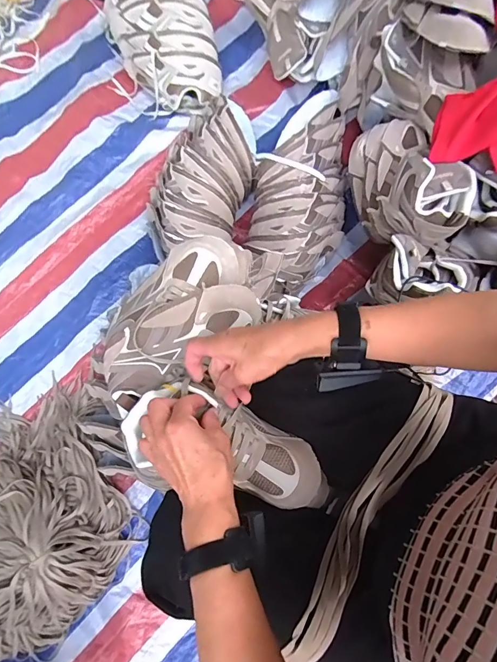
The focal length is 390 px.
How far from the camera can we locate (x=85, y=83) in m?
0.990

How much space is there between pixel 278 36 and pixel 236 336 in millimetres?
766

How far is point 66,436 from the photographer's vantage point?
2.446ft

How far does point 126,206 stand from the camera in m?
0.927

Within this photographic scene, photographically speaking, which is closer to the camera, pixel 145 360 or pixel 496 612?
pixel 496 612

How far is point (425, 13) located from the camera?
604mm

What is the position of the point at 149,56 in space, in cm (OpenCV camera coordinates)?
(-19.7, -54.8, 87.4)

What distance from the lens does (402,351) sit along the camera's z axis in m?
0.369

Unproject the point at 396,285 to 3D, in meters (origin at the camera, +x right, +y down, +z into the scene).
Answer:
(0.243, -0.071, 0.639)

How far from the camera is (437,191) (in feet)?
2.083

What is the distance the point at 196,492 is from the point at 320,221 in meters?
0.586

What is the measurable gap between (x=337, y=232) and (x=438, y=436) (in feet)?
1.638

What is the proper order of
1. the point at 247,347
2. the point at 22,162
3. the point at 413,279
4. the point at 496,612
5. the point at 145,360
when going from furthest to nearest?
the point at 22,162 → the point at 413,279 → the point at 145,360 → the point at 247,347 → the point at 496,612

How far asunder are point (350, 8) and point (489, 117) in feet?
1.108

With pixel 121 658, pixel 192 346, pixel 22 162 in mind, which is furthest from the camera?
pixel 22 162

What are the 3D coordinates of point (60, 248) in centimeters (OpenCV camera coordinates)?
(-40.7, -17.4, 90.3)

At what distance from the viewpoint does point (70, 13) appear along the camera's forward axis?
3.314ft

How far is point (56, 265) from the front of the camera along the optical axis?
2.943 ft

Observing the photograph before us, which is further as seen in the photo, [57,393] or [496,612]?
[57,393]

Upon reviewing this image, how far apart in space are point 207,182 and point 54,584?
2.443 ft

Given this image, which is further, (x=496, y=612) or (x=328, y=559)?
(x=328, y=559)

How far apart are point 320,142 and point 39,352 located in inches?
28.07

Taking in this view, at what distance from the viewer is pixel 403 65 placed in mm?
660
